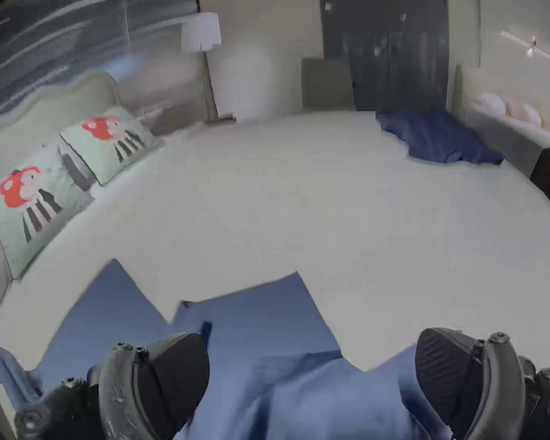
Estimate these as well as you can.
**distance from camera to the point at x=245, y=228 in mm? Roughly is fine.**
344 millimeters

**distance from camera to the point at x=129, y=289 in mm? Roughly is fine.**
276 millimeters

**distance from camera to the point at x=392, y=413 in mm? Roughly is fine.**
107 millimeters

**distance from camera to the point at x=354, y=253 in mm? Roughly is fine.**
261 millimeters

